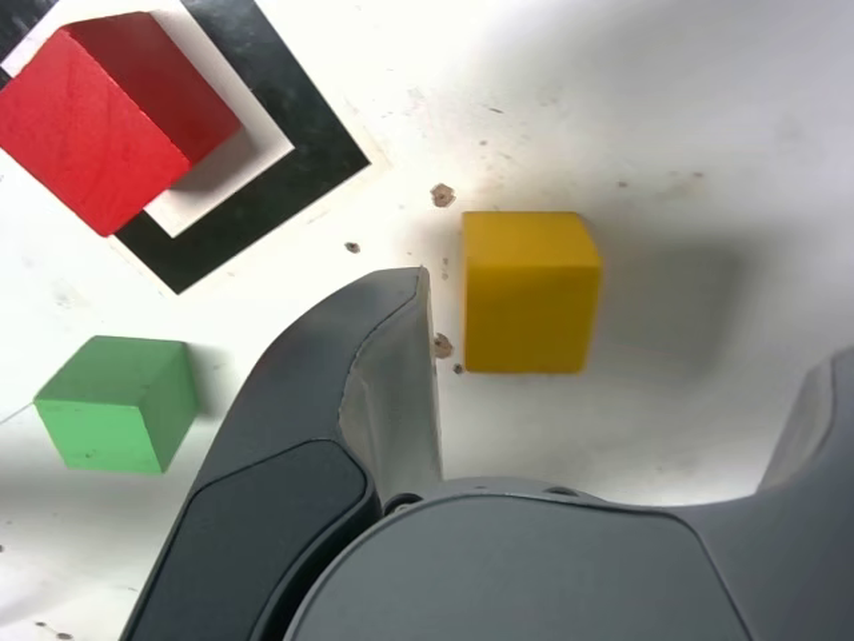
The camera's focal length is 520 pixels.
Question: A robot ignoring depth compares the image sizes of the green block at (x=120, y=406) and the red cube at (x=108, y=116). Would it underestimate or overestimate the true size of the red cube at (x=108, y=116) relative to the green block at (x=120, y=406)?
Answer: Overestimate.

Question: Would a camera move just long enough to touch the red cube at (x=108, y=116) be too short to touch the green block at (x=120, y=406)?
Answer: Yes.

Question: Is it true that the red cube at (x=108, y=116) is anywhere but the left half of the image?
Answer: No.

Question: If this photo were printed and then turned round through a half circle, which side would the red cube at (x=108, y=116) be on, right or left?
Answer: Right.

